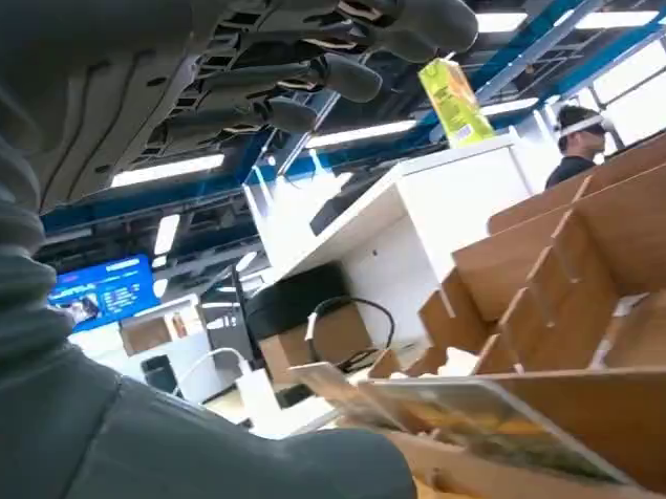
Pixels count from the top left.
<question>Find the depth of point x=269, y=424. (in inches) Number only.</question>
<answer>22.1</answer>
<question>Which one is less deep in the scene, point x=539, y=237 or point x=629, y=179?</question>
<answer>point x=629, y=179</answer>
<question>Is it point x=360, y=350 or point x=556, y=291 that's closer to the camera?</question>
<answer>point x=556, y=291</answer>
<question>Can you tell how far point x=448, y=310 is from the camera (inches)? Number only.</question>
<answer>11.3</answer>
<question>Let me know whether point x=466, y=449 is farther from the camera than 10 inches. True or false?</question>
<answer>false</answer>
